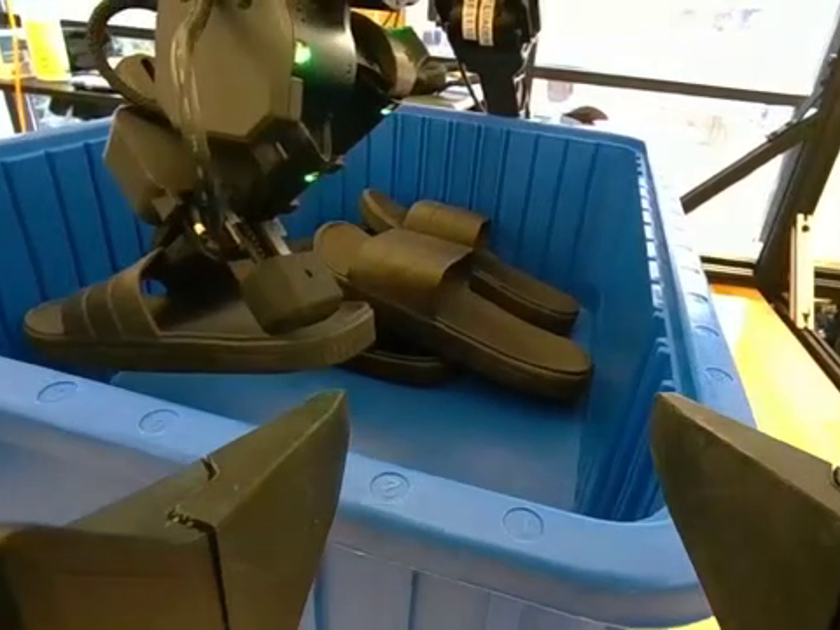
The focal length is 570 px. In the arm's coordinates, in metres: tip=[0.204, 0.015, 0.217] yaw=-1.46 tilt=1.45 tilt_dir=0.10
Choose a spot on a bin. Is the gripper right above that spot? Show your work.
Bin: at (504, 532)
Where the gripper would land: (482, 526)
Offset right in the picture ≈ 0.005 m
Offset up in the picture ≈ -0.002 m
Picture right, in the arm's axes = (cos(yaw), sin(yaw)) = (cos(-1.46), sin(-1.46)) = (0.111, -0.994)
Picture up, in the arm's axes = (-sin(yaw), cos(yaw)) = (0.994, 0.111)
Move = offset right × picture right + offset up × picture up = 0.005 × (0.111, -0.994) + (-0.002) × (0.994, 0.111) = (-0.001, -0.005) m
New position = tip + move = (0.204, 0.015) + (-0.001, -0.005) = (0.203, 0.010) m
Distance to move = √((-0.001)² + (-0.005)²) = 0.005 m
Lined up (within 0.02 m)? 0.005 < 0.02, so yes
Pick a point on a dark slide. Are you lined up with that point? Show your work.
Dark slide: at (403, 270)
Where the gripper would land: (482, 526)
Offset right in the picture ≈ -0.038 m
Offset up in the picture ≈ 0.347 m
Picture right, in the arm's axes = (cos(yaw), sin(yaw)) = (cos(-1.46), sin(-1.46)) = (0.111, -0.994)
Picture up, in the arm's axes = (-sin(yaw), cos(yaw)) = (0.994, 0.111)
Move = offset right × picture right + offset up × picture up = -0.038 × (0.111, -0.994) + 0.347 × (0.994, 0.111) = (0.341, 0.076) m
New position = tip + move = (0.204, 0.015) + (0.341, 0.076) = (0.545, 0.091) m
Distance to move = √(0.341² + 0.076²) = 0.349 m
Lined up (within 0.02 m)? 0.349 ≥ 0.02, so no
